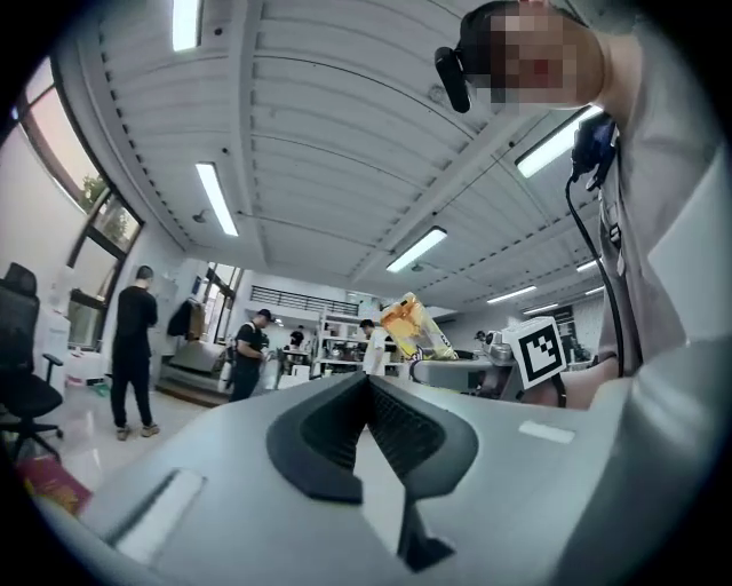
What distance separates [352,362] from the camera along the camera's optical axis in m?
3.005

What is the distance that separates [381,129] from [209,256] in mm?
3960

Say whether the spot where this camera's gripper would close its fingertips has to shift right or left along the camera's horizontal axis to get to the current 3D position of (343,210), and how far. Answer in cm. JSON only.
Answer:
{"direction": "left", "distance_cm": 26.9}

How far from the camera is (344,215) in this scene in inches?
88.74

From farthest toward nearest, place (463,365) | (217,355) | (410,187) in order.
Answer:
1. (217,355)
2. (410,187)
3. (463,365)

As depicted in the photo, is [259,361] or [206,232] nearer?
[259,361]

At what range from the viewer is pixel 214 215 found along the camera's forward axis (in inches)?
84.69

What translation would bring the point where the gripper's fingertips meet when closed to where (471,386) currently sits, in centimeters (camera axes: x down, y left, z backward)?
(5.6, -11.3, -4.9)

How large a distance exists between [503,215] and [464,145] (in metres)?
1.256

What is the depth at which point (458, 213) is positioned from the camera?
2.013 meters

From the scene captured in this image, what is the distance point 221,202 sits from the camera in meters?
1.462

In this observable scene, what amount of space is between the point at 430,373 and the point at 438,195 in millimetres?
1885

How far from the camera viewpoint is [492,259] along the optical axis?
9.182 ft

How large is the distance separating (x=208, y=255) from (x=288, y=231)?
216.6 cm

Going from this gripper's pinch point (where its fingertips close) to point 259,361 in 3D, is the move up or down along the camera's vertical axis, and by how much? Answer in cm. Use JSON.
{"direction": "down", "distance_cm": 89.0}

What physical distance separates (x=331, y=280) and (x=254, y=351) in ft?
7.816

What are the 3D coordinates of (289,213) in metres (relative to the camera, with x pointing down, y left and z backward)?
(-1.053, 1.036, -2.219)

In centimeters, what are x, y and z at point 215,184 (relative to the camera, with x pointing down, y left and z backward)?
(-102.4, 146.3, -124.2)

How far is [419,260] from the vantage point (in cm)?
323.5

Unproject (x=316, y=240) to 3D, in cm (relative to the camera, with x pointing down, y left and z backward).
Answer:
(-80.9, 80.9, -284.6)

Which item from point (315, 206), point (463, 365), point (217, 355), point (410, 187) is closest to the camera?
point (463, 365)

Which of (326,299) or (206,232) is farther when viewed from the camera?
(326,299)

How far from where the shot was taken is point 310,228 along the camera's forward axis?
2.523 metres

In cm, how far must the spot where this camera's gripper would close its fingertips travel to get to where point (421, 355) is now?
11.4

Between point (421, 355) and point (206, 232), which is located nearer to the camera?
point (421, 355)

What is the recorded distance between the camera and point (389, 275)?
3.960 meters

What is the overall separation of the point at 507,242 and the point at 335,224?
2850 millimetres
